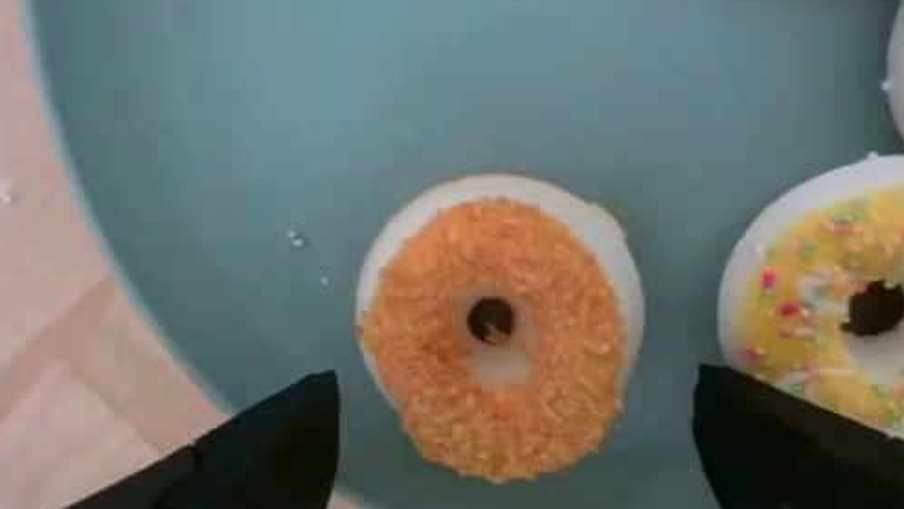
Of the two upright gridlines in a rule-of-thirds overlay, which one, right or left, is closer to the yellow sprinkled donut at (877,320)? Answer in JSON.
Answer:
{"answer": "right"}
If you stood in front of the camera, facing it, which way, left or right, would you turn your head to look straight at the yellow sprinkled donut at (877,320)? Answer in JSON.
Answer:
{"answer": "left"}
